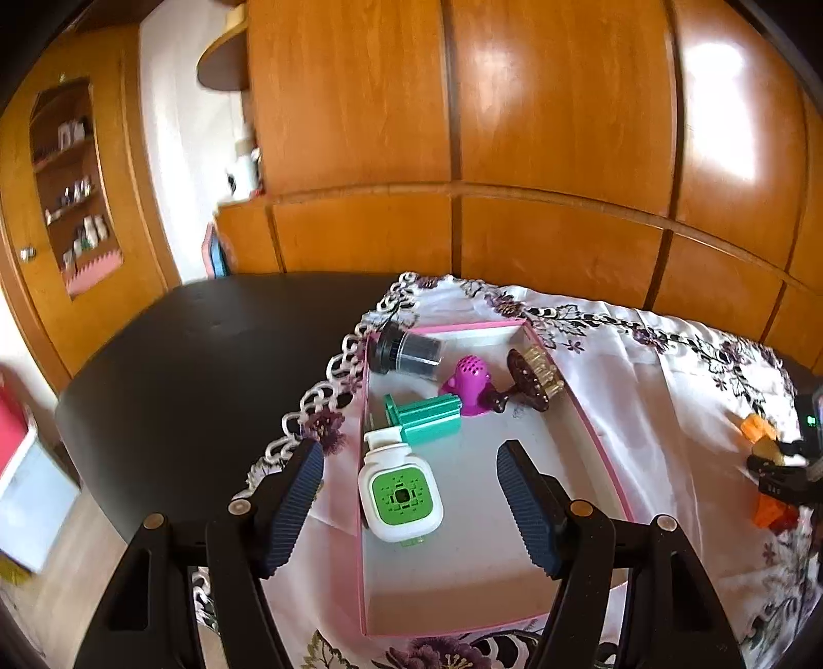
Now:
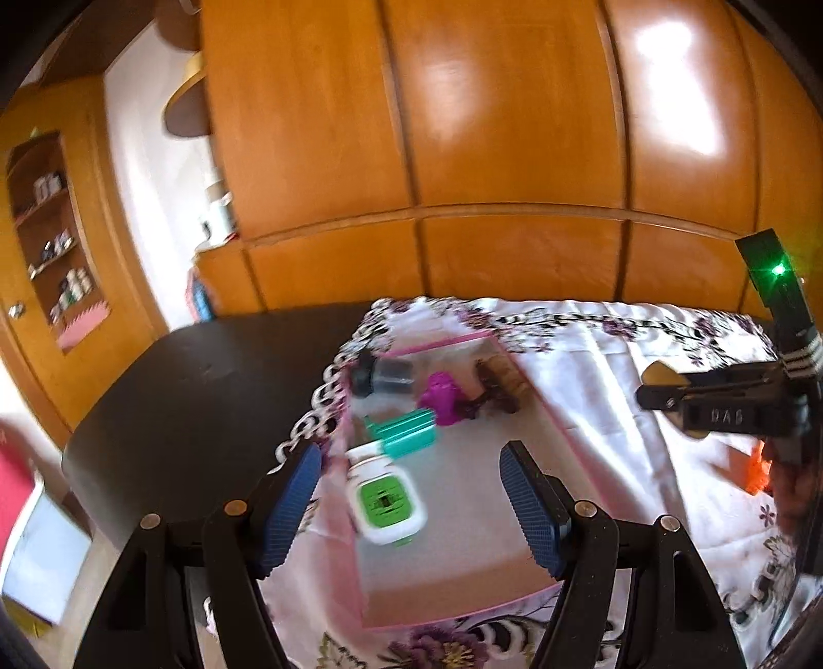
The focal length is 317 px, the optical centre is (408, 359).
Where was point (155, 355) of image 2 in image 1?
[164, 306]
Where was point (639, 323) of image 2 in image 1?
[669, 336]
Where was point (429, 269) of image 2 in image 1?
[461, 248]
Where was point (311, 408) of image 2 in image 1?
[325, 378]
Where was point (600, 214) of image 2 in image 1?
[643, 219]
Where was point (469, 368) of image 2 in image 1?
[502, 357]
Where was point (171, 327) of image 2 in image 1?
[183, 280]
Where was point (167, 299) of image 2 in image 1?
[182, 251]
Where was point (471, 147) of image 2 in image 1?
[522, 130]
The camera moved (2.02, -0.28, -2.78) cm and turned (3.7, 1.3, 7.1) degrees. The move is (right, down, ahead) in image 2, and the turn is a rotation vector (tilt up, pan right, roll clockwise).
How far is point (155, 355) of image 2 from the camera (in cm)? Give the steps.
In image 1: (164, 306)
Lens distortion: too large to triangulate
Estimated depth ≈ 61.6 cm
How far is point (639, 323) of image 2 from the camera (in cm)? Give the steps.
In image 1: (669, 336)
Lens distortion: too large to triangulate
Estimated depth ≈ 41.5 cm
